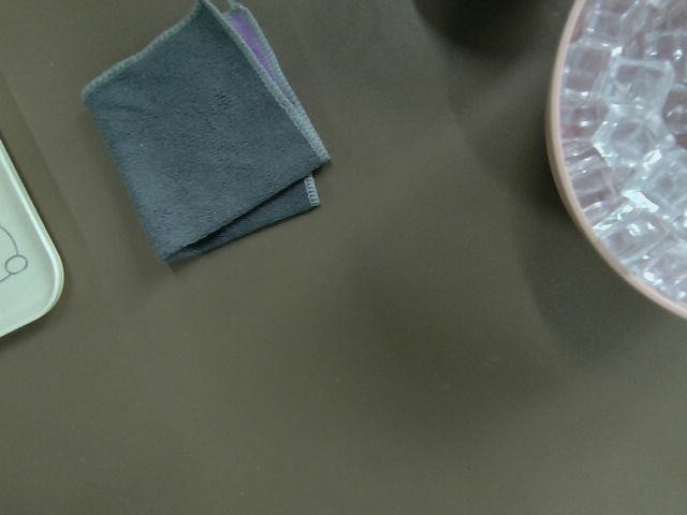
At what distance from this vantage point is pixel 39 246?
1.141ft

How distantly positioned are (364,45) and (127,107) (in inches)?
6.15

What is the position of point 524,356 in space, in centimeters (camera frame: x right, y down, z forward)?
(11.5, 6.5, 31.9)

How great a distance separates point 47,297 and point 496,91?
0.332 meters

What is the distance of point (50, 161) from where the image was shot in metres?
0.341

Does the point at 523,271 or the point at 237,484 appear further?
the point at 237,484

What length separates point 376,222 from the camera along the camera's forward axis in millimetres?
320

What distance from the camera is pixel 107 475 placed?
1.198ft

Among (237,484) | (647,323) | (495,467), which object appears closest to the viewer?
(647,323)

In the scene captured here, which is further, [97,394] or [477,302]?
[97,394]

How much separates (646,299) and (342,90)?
22.9cm

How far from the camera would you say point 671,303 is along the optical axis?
0.773 ft

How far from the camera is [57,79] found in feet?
1.096

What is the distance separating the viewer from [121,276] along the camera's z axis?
0.345m

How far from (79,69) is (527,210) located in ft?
1.008

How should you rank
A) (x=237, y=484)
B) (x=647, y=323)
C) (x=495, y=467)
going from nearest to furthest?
(x=647, y=323)
(x=495, y=467)
(x=237, y=484)

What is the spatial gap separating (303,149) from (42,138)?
185 mm

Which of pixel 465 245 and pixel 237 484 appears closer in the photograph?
pixel 465 245

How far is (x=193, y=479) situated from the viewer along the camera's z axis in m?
0.357

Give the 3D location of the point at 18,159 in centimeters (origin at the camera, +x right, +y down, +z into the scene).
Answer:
(-22.7, -6.7, 34.4)

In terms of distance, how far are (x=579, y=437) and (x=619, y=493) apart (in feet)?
0.151

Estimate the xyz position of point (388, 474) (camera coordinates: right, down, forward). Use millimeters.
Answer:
(30, 150, 339)

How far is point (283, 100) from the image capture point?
305mm
